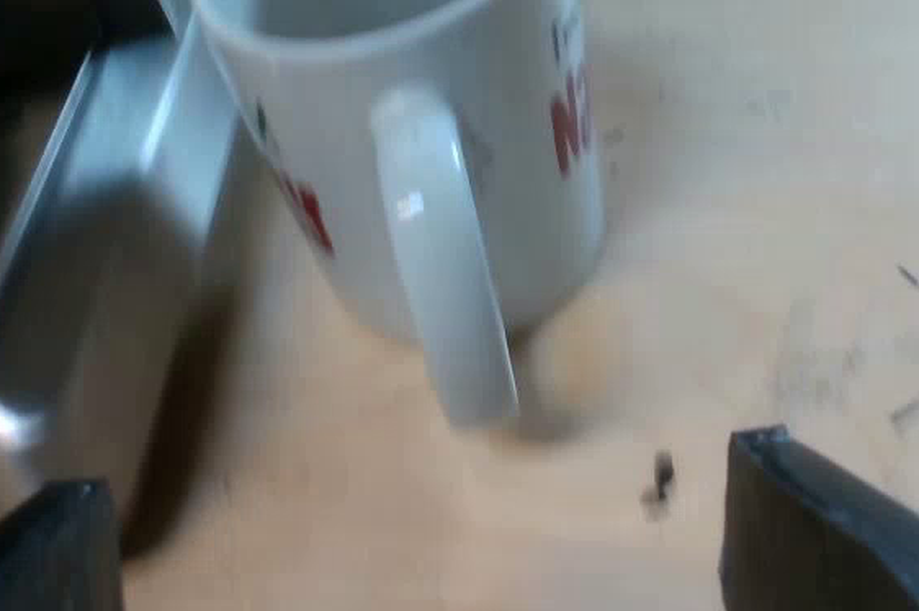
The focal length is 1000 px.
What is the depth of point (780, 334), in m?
0.241
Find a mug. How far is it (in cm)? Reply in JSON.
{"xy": [414, 90], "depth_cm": 19.5}
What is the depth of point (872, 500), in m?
0.090
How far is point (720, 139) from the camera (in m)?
0.284
